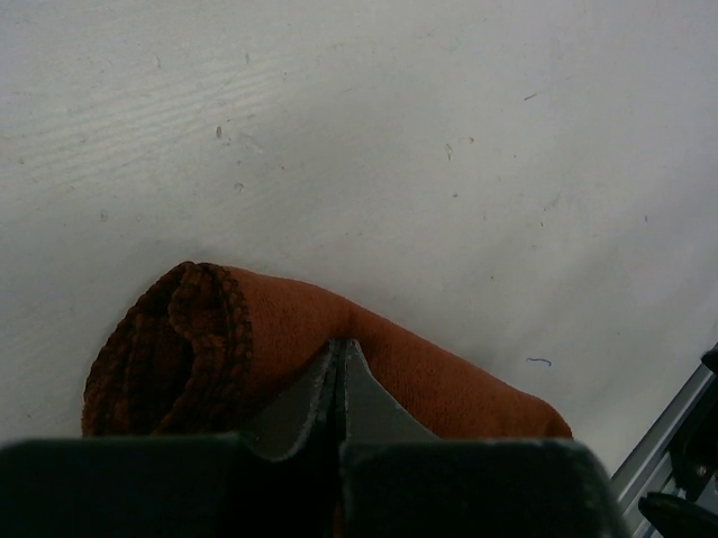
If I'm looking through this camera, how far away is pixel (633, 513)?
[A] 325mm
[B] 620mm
A
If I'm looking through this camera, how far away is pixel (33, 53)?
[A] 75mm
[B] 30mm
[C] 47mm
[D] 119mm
D
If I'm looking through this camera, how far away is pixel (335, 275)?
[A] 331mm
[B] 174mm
B
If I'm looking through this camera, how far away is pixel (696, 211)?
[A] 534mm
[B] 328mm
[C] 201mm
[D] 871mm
B
